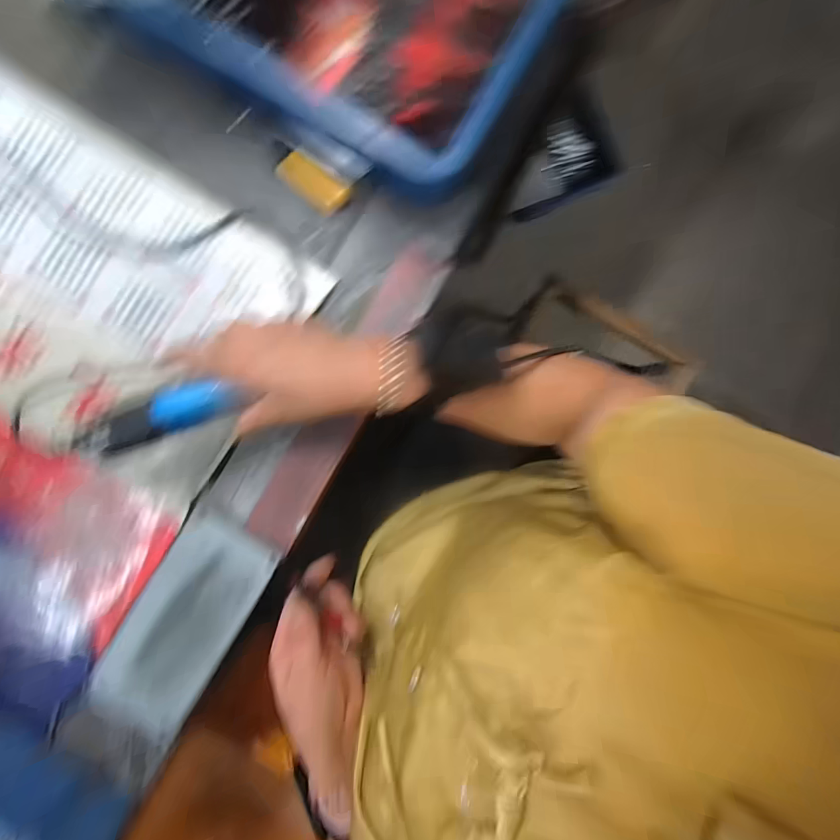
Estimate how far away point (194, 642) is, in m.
0.354
